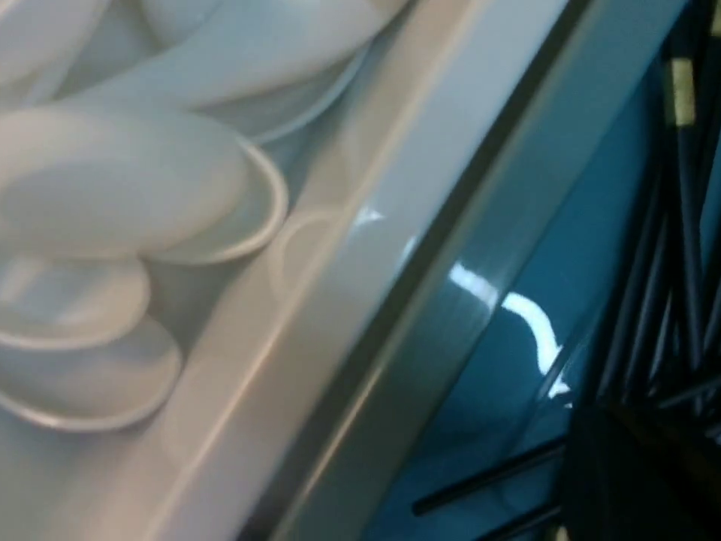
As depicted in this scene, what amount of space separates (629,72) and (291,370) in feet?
0.303

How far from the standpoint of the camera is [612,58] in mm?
139

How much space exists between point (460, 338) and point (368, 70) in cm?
6.7

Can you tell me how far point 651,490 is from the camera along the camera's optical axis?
0.091m

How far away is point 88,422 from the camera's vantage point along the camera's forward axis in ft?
0.527

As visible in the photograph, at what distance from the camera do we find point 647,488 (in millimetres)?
91

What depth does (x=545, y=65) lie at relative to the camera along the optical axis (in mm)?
136

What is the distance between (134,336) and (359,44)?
0.288 ft

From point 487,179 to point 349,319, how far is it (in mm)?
39

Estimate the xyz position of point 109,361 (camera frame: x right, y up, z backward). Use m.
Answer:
(-0.060, -0.022, -0.165)

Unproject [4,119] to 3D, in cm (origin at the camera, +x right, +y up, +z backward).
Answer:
(-7.5, 3.2, -14.7)

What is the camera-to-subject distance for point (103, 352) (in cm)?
16.5

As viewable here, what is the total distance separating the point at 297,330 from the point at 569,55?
0.249ft

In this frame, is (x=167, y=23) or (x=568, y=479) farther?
(x=167, y=23)

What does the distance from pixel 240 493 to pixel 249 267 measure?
0.187 feet

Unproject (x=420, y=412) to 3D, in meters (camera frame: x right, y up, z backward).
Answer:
(0.012, -0.028, -0.136)

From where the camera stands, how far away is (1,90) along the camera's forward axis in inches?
5.78

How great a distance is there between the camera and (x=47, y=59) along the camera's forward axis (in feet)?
0.473

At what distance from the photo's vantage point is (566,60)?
13.5cm

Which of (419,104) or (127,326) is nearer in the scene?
(419,104)

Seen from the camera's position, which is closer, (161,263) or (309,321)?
(309,321)
